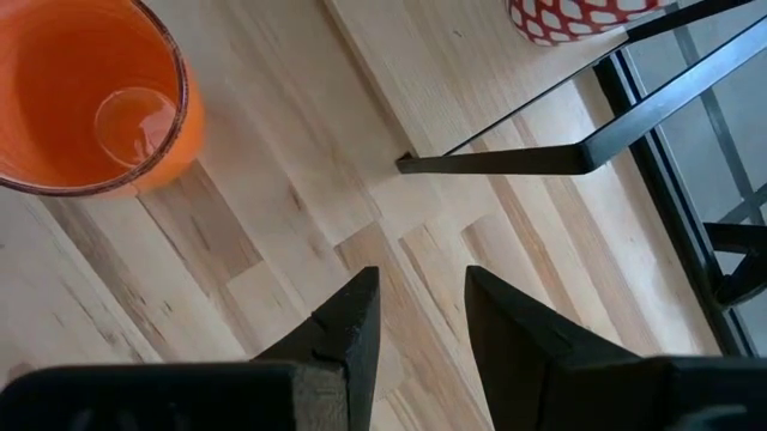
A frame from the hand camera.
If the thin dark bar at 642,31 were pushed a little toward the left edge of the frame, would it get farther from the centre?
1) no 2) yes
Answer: 1)
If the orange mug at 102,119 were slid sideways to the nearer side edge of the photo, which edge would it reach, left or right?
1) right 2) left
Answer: 2)
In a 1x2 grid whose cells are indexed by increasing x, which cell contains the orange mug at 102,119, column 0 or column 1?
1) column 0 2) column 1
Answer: 1)
